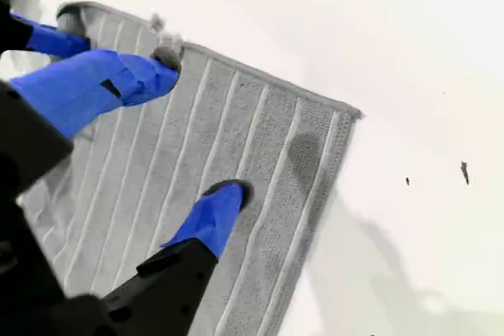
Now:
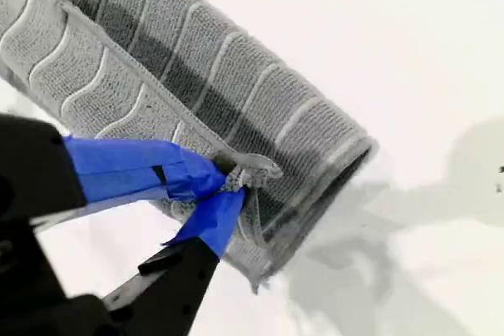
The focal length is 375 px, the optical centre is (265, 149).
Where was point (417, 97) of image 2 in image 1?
[321, 264]
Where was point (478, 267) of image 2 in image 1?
out of view
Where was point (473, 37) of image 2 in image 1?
[359, 219]
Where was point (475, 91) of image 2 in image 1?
[365, 265]
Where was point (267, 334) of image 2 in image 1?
out of view
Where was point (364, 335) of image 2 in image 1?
out of view
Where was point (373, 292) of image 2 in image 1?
out of view
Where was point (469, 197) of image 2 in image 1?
out of view
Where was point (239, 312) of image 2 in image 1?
out of view
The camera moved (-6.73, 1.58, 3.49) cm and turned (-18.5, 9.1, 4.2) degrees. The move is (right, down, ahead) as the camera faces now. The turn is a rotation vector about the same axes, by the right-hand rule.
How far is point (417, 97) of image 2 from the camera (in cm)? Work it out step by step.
Same point in image 1: (321, 264)
Lens distortion: small
Corrected for the turn = (321, 264) rotated by (18.5, -9.1, -4.2) degrees = (263, 137)
Parallax in x = 263 - 417 = -154 px
Pixels from centre = 263 - 265 = -2 px
Depth = (focal length * move right - pixels from centre * move ahead) / parallax = (375 * (-6.73) - (-2) * 3.49) / (-154) = (-2523.75 - (-6.98)) / (-154) = -2516.77 / (-154) = 16.3 cm
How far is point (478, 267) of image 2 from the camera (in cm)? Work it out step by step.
Same point in image 1: out of view, so can't triangulate
Depth by eye: about 17.7 cm
